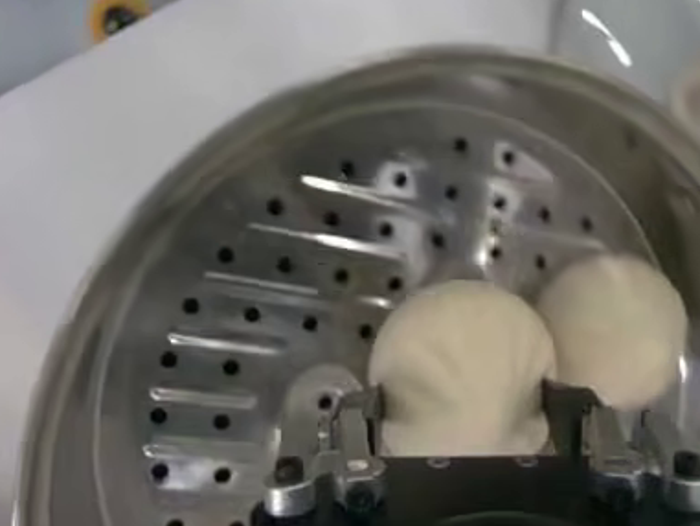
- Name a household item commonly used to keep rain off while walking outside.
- An umbrella
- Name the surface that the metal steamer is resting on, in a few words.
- A plain white surface
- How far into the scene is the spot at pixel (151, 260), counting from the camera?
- 25.3 centimetres
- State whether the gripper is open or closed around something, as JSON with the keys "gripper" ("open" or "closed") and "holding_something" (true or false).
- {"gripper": "closed", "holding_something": true}
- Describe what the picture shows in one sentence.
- A robotic gripper holds a pale, round bun over a perforated metal steamer, with another similar bun beside it.
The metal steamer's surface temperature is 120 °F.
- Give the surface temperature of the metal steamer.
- 120 °F
